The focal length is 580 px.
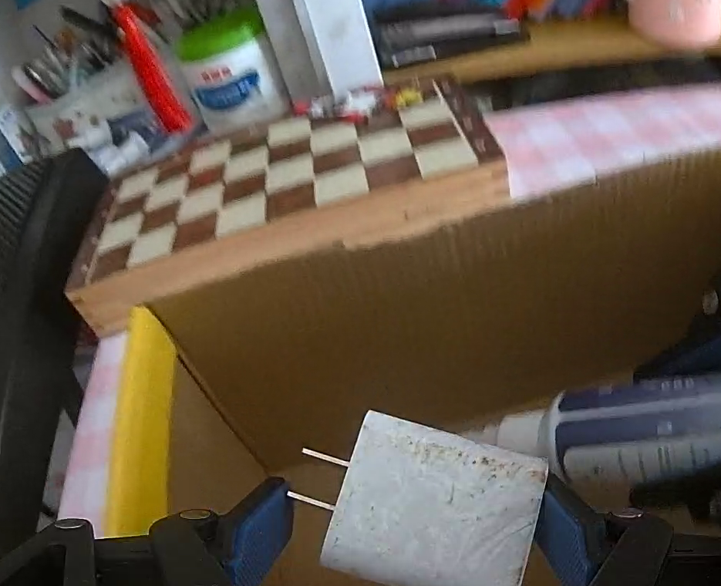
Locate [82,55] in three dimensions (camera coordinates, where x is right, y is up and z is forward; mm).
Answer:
(-298, 257, 527)

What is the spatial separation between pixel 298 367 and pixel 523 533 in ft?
0.37

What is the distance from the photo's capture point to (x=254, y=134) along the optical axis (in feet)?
1.35

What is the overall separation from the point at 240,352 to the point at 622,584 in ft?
0.51

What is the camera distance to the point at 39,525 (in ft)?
0.98

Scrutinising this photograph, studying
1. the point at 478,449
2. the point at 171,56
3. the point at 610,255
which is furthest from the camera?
the point at 171,56

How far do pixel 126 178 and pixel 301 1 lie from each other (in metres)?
0.19

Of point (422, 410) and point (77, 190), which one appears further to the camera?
point (77, 190)

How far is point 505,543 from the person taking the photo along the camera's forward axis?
11.7cm

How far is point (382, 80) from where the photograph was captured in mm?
434

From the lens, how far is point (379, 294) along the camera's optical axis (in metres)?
0.19

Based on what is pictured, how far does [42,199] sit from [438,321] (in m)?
0.39

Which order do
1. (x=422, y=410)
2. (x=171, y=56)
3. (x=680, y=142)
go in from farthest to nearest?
(x=171, y=56) → (x=680, y=142) → (x=422, y=410)

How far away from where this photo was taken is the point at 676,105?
39.9 cm

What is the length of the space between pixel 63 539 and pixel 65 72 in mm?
609

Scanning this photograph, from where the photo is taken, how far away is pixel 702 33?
0.39 meters

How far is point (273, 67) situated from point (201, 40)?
2.84 inches

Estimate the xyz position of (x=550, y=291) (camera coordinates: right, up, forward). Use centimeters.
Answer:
(6.8, 0.1, 19.9)

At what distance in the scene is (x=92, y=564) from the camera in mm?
76

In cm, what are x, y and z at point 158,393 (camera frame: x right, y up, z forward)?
(-6.3, -3.0, 17.0)

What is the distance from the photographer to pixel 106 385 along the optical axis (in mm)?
330

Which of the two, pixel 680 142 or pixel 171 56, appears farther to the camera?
pixel 171 56

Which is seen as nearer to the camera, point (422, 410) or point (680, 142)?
point (422, 410)
